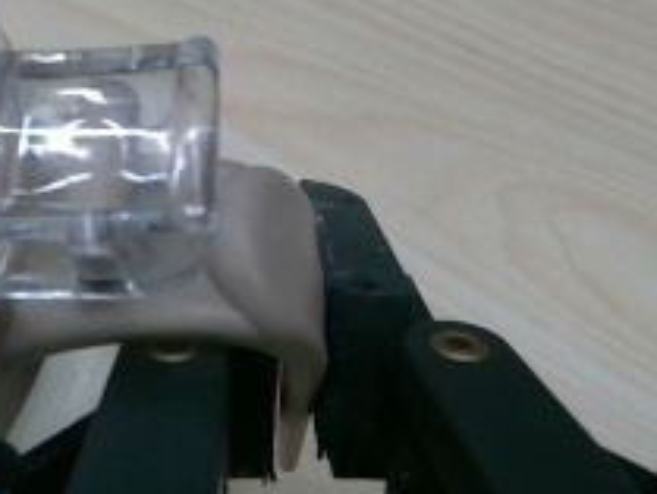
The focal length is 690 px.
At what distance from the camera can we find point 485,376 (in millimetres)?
71

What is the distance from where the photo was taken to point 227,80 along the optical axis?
7.27 inches

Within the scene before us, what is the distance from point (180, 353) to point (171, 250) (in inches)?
0.45

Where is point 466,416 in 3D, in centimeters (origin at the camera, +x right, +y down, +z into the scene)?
(1.2, 1.5, 6.4)

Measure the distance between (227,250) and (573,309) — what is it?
0.117 m

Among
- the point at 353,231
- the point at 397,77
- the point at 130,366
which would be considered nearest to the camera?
the point at 130,366

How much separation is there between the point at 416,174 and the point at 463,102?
0.030 meters

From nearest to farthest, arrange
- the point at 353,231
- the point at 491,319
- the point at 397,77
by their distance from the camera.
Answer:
the point at 353,231 < the point at 491,319 < the point at 397,77

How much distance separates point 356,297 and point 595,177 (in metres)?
0.133

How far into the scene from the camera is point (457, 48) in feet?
0.672

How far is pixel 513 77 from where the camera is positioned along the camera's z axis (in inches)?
8.02

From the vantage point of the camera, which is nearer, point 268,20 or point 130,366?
point 130,366

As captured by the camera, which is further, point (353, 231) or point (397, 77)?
point (397, 77)

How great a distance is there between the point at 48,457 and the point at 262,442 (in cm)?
2.7

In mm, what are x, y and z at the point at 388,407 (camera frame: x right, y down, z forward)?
(6, 18, 81)

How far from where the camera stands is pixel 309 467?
5.67 inches

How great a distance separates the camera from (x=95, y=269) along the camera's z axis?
0.074 meters

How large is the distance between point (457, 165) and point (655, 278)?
5.4cm

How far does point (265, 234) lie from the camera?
0.269 ft

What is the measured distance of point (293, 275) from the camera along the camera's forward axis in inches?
3.16

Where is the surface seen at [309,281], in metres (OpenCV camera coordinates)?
(-0.003, 0.004, 0.081)

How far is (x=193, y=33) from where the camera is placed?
191mm

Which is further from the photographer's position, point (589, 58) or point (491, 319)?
point (589, 58)
